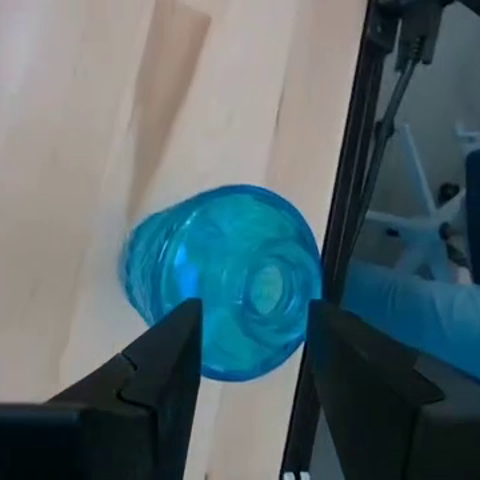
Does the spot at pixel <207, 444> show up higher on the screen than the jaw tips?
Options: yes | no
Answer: no
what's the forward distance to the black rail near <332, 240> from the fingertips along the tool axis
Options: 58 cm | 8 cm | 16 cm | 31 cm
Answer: 16 cm
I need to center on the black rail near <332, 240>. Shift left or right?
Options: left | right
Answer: right
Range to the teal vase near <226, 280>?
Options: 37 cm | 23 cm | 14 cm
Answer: 14 cm
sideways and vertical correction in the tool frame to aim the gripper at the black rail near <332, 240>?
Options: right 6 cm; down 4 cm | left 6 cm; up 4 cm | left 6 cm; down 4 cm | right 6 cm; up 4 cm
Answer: right 6 cm; down 4 cm
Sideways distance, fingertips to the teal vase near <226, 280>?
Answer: left 1 cm
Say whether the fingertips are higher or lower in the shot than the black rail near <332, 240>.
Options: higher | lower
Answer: lower
